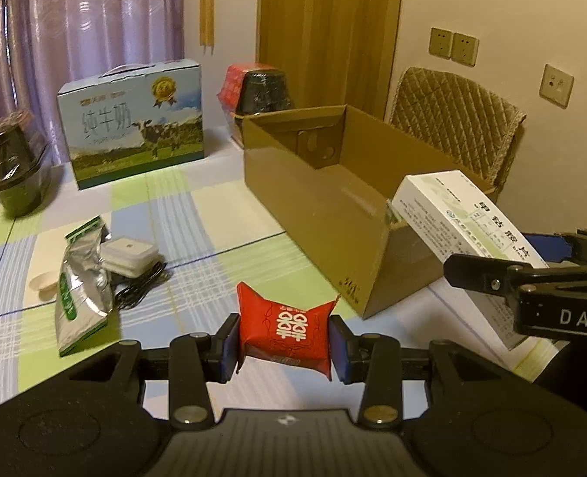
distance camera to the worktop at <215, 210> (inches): 20
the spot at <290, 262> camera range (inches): 17
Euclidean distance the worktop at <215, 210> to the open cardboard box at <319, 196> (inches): 8
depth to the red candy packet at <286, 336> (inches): 5
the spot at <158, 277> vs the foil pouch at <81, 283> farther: spot at <158, 277>
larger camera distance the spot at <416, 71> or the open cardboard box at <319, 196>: spot at <416, 71>
